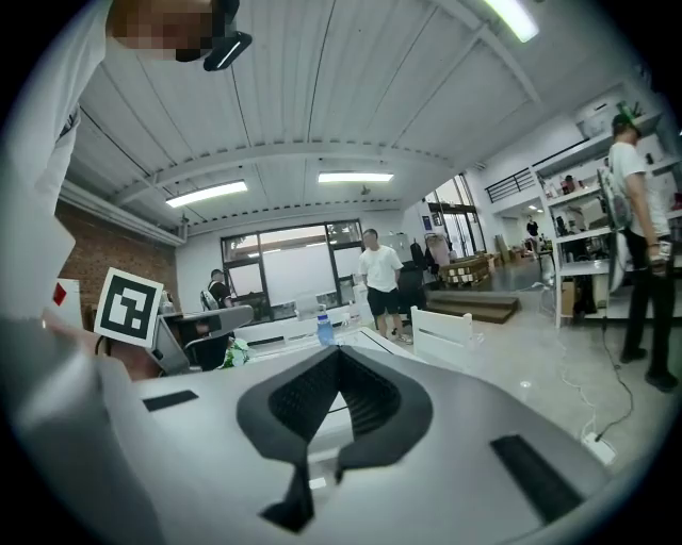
Operator: Which lies at the greater depth: the small bottle at [322, 329] or point [433, 280]?
Robot: Point [433, 280].
Operator: what depth is point [368, 310] at
Give it in m. No need to be exact.
Robot: 3.4 m.
Operator: Does point [266, 205] fall at a range of less than 2 m from the camera?
Robot: No.
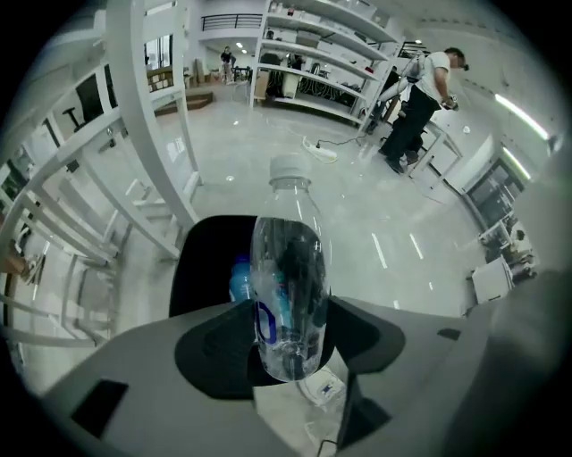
Operator: Which lies at the greater depth: point [408, 236] or point [312, 116]?
Robot: Point [312, 116].
Operator: what depth is point [214, 114] at
Give it in m. No need to be exact.
Robot: 1.2 m.
Operator: Does point [387, 195] fall at a range of less than 0.5 m from the camera?
Robot: No.
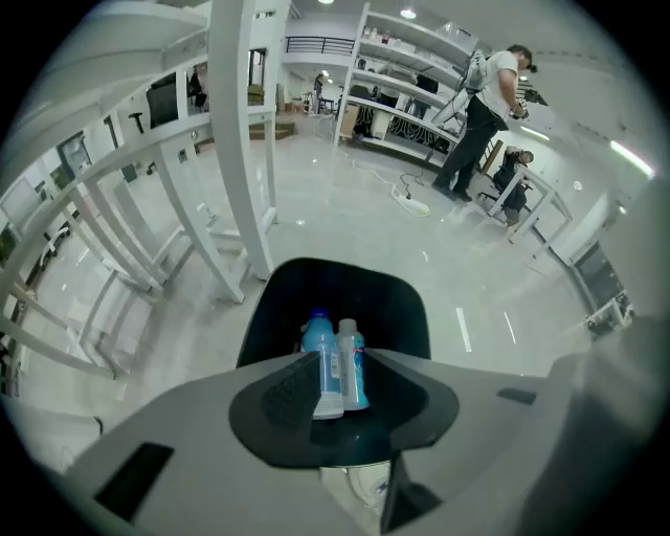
Operator: Which lies at the greater depth: point [361, 137] or point [244, 310]?
Robot: Point [361, 137].
Operator: what depth is point [455, 222] at
Give it in m. No need to be exact.
Robot: 1.0 m.
Operator: Does point [214, 305] fall at a range of less than 0.6 m from the camera?
Robot: Yes.
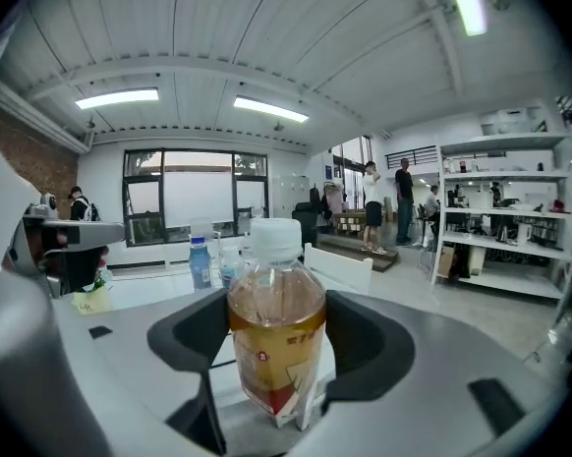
Operator: what depth is point [229, 195] at
Give it in m. No need to be exact.
Robot: 3.5 m.
Operator: Does point [340, 235] fall at a range of less than 2 m from the camera?
Robot: No.
